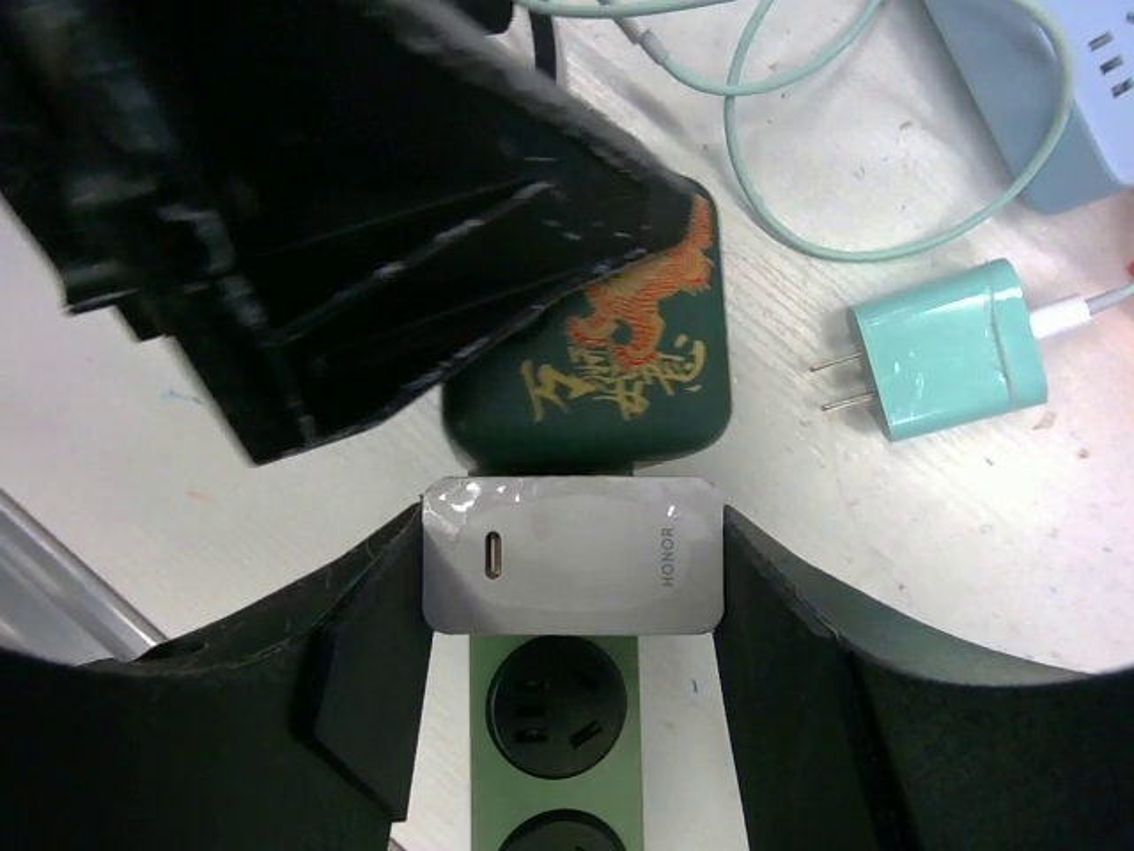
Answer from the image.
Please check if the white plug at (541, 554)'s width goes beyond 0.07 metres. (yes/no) no
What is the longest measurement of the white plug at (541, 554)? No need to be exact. roughly 0.05 metres
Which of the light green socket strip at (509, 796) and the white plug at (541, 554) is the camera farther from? the light green socket strip
